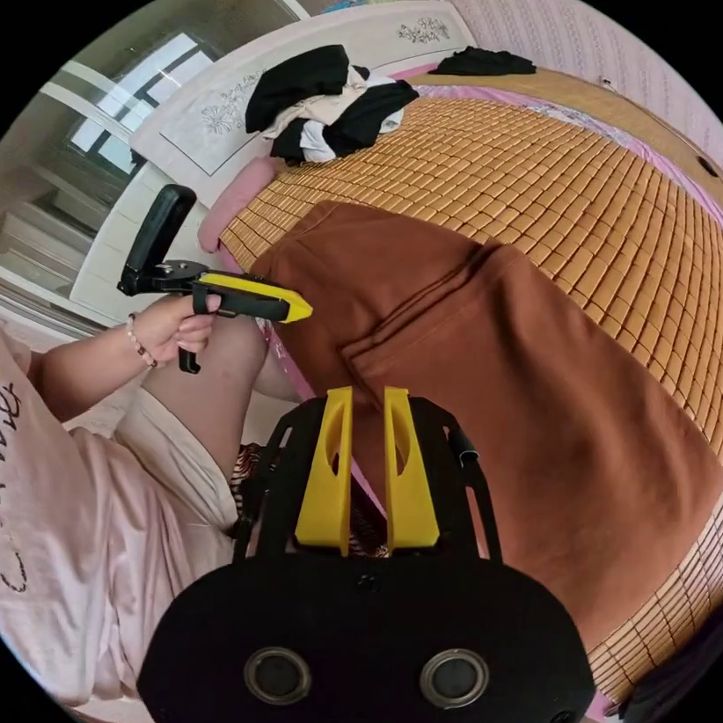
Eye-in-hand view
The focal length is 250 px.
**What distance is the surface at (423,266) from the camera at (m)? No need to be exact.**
0.28 m

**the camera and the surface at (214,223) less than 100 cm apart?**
yes

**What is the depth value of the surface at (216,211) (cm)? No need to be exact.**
69 cm

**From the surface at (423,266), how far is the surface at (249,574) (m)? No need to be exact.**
0.31 m

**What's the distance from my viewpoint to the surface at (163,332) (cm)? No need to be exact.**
20 cm

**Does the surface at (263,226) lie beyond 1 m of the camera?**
no

